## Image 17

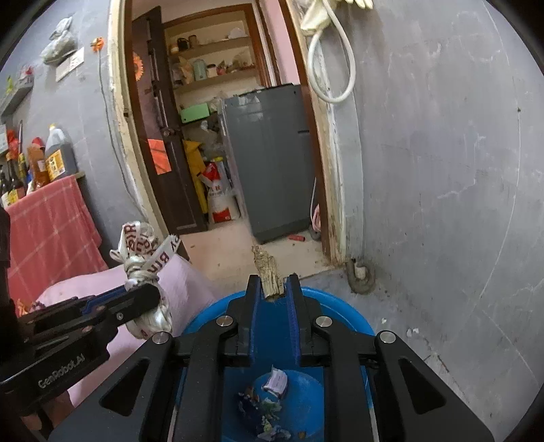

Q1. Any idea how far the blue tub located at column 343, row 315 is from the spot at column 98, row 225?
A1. 89cm

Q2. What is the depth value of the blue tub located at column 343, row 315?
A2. 27cm

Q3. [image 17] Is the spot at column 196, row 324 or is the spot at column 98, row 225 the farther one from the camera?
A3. the spot at column 98, row 225

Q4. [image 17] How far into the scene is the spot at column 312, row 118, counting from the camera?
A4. 72cm

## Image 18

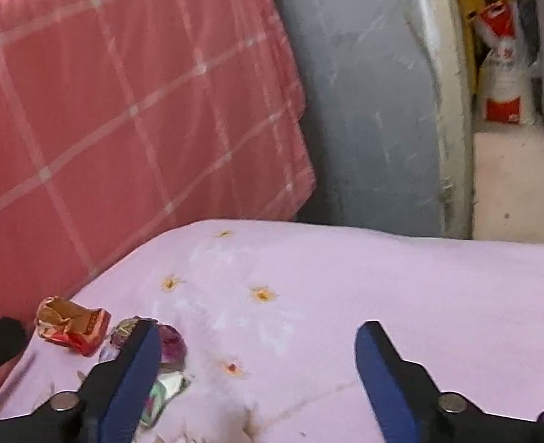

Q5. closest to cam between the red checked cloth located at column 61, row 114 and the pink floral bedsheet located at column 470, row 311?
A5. the pink floral bedsheet

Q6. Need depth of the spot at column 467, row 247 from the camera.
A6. 21cm

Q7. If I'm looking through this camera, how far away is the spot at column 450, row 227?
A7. 67cm

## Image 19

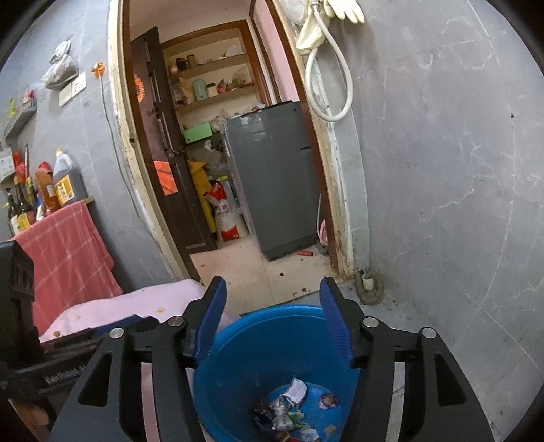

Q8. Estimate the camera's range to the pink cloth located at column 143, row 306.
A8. 29cm

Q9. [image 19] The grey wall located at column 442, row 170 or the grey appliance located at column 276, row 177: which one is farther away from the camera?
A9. the grey appliance

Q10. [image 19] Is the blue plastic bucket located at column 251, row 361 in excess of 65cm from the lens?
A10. no

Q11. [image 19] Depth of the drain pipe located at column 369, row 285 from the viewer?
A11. 82cm

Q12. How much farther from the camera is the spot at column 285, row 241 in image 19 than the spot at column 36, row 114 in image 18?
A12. 101cm

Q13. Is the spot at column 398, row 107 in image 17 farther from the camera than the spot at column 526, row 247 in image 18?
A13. yes

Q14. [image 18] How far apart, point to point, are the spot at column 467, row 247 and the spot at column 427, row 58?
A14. 41cm

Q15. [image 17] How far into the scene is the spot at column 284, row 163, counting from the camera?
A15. 107cm

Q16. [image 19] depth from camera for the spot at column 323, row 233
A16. 119cm

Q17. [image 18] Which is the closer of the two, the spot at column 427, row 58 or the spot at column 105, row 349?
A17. the spot at column 105, row 349

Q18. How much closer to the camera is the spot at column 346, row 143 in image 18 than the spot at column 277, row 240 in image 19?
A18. 58cm

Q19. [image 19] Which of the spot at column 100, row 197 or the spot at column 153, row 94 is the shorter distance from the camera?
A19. the spot at column 100, row 197

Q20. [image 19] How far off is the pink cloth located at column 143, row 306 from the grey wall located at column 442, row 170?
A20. 69cm

